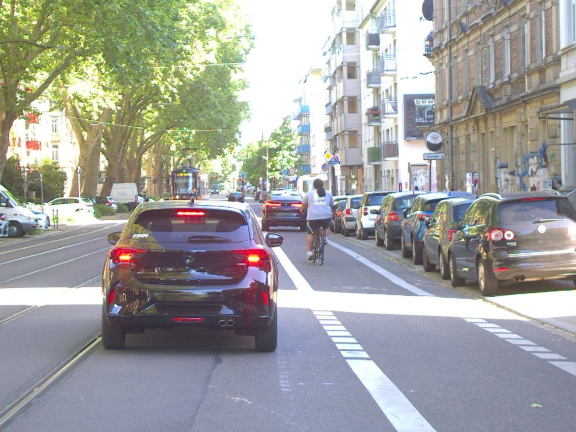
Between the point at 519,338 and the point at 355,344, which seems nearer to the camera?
the point at 355,344

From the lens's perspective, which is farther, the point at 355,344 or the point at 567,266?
the point at 567,266

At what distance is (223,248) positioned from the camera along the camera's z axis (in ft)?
43.6

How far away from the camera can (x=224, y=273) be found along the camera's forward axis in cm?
1326

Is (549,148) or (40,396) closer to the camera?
(40,396)

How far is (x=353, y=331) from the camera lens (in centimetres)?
1645

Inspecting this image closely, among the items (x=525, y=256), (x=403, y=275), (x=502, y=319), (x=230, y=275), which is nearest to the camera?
(x=230, y=275)

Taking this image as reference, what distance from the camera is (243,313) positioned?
13268 mm

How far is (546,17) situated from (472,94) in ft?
56.1

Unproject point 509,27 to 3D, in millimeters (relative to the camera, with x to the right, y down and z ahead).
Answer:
(8606, -7278, 56999)

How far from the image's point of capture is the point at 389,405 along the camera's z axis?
10691 mm

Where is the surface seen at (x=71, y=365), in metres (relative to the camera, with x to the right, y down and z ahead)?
(-1.91, 1.32, 12.83)

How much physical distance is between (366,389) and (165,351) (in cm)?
267

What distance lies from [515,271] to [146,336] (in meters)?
10.1

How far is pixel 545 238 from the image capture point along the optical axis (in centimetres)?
2222

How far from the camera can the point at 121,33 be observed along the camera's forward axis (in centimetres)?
5429

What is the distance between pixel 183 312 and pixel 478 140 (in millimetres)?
52821

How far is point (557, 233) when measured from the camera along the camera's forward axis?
2240cm

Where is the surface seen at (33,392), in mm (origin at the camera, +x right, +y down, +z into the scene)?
(-1929, 1327, 10982)

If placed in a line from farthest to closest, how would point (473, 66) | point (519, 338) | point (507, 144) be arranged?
point (473, 66) > point (507, 144) > point (519, 338)

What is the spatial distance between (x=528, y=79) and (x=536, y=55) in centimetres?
125

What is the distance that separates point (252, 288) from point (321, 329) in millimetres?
3440

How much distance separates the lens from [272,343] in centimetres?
1360
